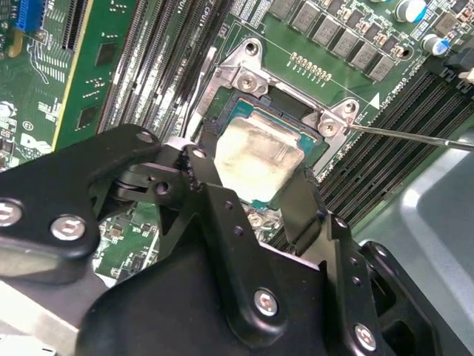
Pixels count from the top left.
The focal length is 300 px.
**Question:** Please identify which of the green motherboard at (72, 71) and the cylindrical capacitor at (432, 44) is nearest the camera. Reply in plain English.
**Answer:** The green motherboard, by the look of it.

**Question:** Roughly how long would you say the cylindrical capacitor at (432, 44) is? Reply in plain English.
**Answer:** 11 mm or so.

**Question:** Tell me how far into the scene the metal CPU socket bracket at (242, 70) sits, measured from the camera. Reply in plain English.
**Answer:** About 130 mm from the camera.

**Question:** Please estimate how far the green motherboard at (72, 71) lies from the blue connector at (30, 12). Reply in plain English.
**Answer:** 39 mm

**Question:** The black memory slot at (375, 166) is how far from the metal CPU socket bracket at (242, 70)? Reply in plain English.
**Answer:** ~91 mm

